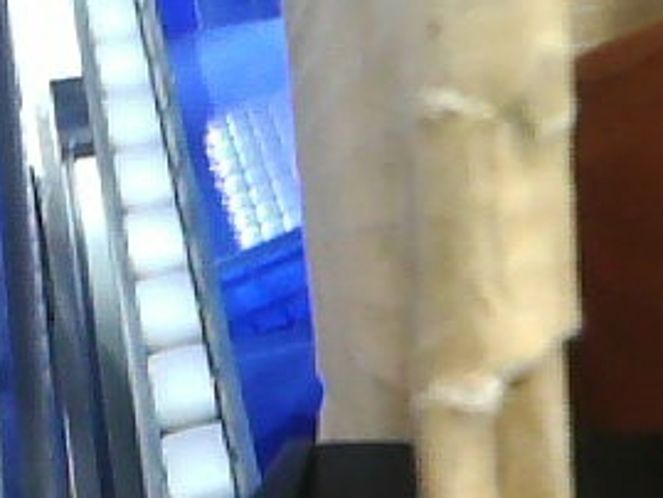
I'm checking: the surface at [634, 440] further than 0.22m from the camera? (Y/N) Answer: N
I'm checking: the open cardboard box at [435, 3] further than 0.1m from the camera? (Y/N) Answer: N
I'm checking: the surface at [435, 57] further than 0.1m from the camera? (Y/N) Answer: N
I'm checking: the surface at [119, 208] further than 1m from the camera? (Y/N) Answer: N
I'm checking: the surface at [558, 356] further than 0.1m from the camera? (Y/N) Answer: N
